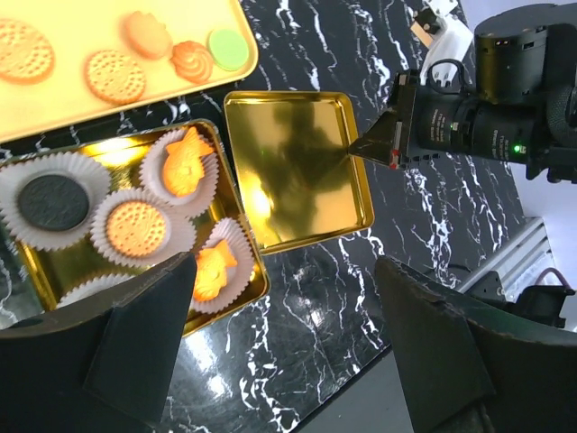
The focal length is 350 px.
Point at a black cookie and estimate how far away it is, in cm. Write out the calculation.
Location: (52, 202)
Edges: (53, 174), (53, 231)
Size in pixels = 231 − 174 = 57 px
Real size ≈ 4.4 cm
Distance from the camera = focal length × real size ÷ size in pixels = 350 × 4.4 ÷ 57 = 27.0 cm
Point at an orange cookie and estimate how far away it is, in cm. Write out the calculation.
Location: (27, 53)
Edges: (27, 24), (27, 83)
Size in pixels = 83 − 24 = 59 px
Real size ≈ 4.7 cm
Distance from the camera = focal length × real size ÷ size in pixels = 350 × 4.7 ÷ 59 = 27.9 cm
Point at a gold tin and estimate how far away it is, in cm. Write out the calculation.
Location: (305, 194)
Edges: (284, 92), (315, 242)
Size in pixels = √((315 − 284)² + (242 − 92)²) = 153 px
Real size ≈ 17.8 cm
Distance from the camera = focal length × real size ÷ size in pixels = 350 × 17.8 ÷ 153 = 40.7 cm
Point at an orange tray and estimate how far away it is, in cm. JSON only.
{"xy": [78, 29], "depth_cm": 30.3}
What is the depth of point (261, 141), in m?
0.391
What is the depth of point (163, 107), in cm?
33.9
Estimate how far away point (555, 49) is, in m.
0.240
